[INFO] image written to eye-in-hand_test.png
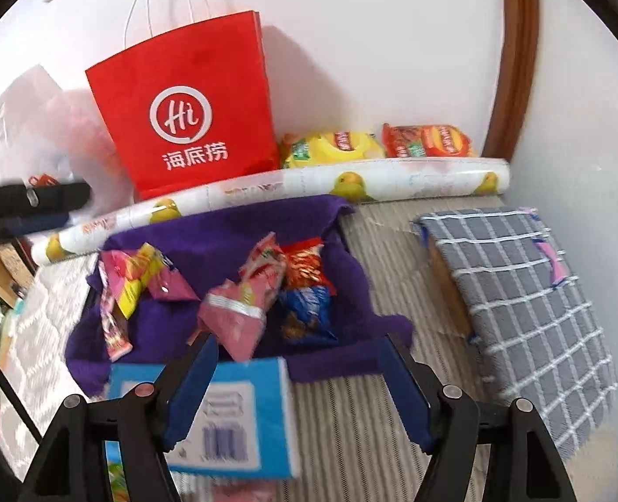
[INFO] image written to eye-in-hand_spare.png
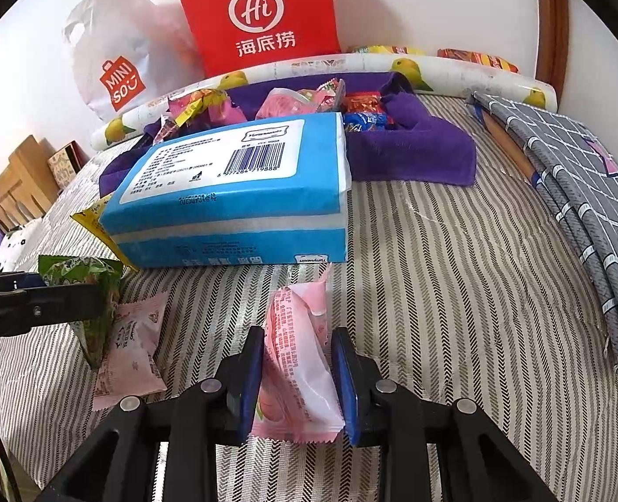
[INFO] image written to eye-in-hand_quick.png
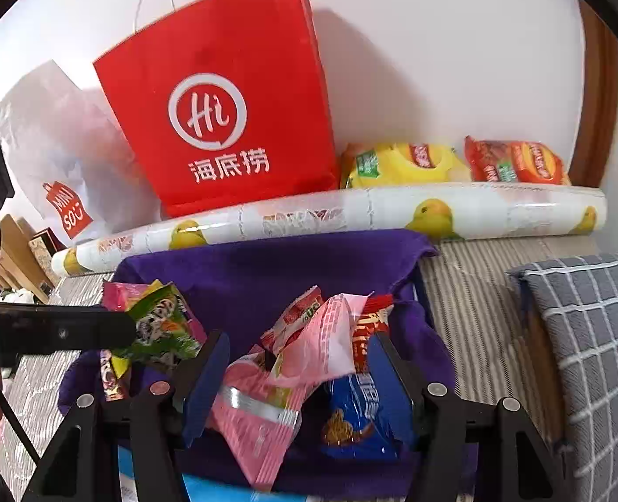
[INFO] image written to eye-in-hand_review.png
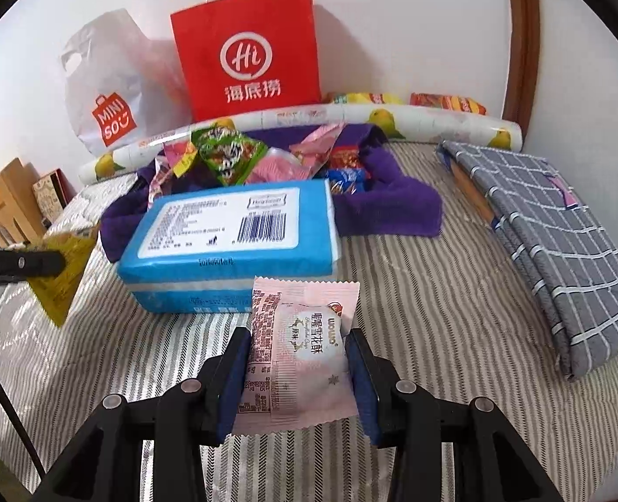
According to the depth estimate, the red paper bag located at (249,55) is 34cm from the camera.
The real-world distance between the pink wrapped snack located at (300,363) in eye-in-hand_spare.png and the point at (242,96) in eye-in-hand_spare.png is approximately 37cm.
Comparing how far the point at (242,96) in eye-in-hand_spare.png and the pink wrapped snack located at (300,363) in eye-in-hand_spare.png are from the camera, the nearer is the pink wrapped snack located at (300,363) in eye-in-hand_spare.png.
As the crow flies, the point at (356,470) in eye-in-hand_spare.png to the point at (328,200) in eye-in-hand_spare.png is 12cm.
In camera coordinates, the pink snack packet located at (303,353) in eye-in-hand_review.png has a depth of 10cm.
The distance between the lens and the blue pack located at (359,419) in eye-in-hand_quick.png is 14cm.
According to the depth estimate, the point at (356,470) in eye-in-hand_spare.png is 9cm from the camera.
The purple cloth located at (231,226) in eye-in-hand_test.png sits 34cm from the camera.
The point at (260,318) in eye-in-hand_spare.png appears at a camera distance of 14cm.
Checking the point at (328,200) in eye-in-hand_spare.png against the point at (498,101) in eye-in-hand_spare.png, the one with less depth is the point at (328,200) in eye-in-hand_spare.png.
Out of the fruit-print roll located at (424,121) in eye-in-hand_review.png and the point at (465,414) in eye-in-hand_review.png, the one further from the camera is the fruit-print roll located at (424,121) in eye-in-hand_review.png.
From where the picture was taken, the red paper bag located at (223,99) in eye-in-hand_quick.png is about 22cm away.
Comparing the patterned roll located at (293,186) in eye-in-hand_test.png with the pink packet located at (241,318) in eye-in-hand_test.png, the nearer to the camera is the pink packet.
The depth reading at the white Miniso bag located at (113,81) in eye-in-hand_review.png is 30cm.
